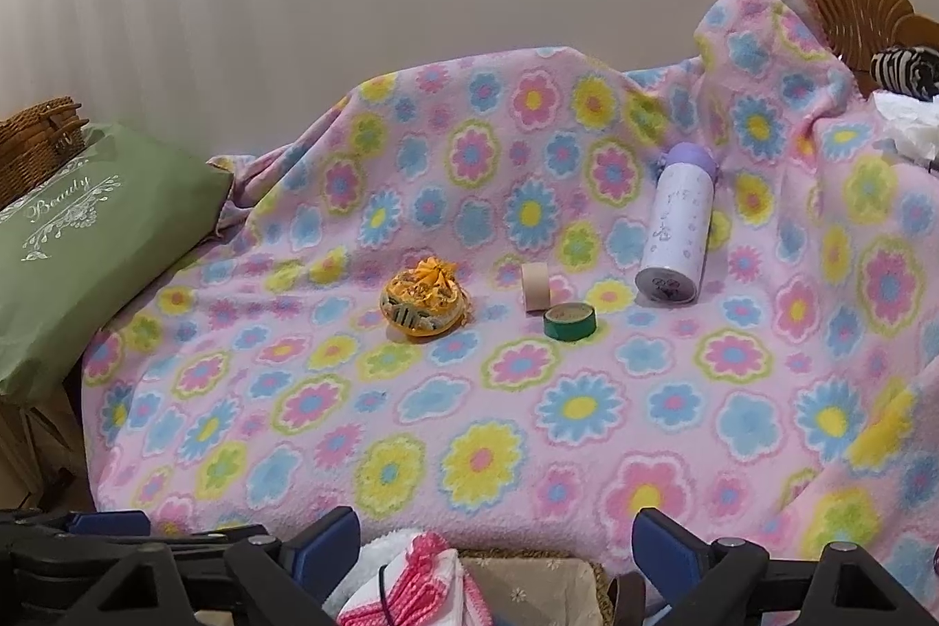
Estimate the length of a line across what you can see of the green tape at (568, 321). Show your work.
True size ≈ 4.6 cm
Edge pixels: (544, 321), (595, 321)
Size in pixels = 595 - 544 = 51 px
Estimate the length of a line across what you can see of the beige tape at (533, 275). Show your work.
True size ≈ 4.7 cm
Edge pixels: (534, 262), (537, 310)
Size in pixels = √((537 - 534)² + (310 - 262)²) = 48 px
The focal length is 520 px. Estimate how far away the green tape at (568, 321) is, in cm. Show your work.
Depth = focal length × true size / size in pixels = 520 × 4.6 / 51 = 46.9 cm
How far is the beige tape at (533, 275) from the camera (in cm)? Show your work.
Depth = focal length × true size / size in pixels = 520 × 4.7 / 48 = 50.9 cm
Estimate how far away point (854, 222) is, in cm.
31.2
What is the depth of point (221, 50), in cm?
56.7
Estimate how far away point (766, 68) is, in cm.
41.2
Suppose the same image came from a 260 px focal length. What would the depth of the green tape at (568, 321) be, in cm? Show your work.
Depth = focal length × true size / size in pixels = 260 × 4.6 / 51 = 23.5 cm
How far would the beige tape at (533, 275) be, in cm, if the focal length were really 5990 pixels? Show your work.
Depth = focal length × true size / size in pixels = 5990 × 4.7 / 48 = 586.5 cm
